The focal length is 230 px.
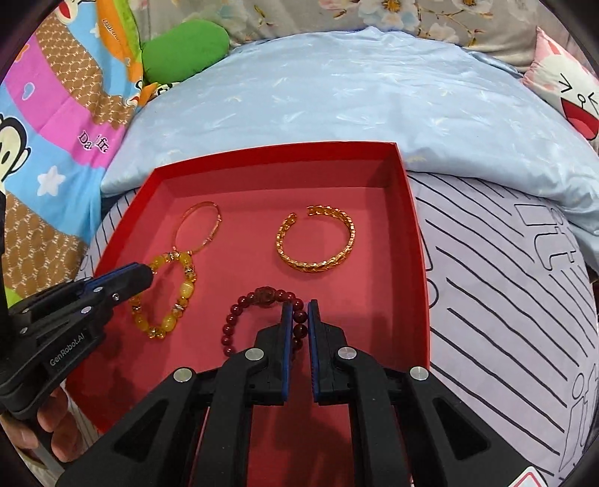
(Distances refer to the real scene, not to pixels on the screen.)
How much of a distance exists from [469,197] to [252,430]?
25.3 cm

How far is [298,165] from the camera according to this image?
18.1 cm

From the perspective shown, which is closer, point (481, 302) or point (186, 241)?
point (481, 302)

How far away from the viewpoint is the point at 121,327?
16.3 centimetres

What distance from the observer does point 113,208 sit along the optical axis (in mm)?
273

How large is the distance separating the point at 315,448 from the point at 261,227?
0.553 feet

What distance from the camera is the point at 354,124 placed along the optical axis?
20.1 centimetres

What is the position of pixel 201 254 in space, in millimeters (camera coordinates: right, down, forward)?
(-86, 2, 189)

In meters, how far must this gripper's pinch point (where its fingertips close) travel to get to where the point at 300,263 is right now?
0.043

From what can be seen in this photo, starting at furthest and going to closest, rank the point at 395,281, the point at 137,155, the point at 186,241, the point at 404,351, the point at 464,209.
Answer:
the point at 137,155 → the point at 186,241 → the point at 464,209 → the point at 395,281 → the point at 404,351

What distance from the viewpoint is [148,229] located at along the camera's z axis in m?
0.207

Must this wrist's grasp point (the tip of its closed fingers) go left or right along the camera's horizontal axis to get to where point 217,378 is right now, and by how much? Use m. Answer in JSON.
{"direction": "left", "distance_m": 0.026}

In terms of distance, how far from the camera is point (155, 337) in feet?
0.505

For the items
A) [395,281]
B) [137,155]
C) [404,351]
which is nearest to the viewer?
[404,351]

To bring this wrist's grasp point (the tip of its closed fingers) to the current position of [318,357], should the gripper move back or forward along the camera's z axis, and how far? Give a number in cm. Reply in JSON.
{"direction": "back", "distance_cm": 5.3}

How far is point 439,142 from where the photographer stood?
17.0 cm

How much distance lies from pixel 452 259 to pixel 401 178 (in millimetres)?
71

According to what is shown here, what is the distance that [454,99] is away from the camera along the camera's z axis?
0.728 feet

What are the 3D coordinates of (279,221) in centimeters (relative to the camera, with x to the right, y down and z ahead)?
(-1.7, -2.5, 19.0)

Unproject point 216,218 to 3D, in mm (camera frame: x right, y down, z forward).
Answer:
(-79, -31, 207)

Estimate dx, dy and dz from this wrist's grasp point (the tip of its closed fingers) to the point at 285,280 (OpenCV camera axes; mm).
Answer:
(-12, -17, 33)

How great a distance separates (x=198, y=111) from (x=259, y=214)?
9.95 inches

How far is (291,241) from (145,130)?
1.251 feet

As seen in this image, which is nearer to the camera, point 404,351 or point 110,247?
point 404,351

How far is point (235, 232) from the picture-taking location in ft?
0.635

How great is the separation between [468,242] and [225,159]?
0.702 ft
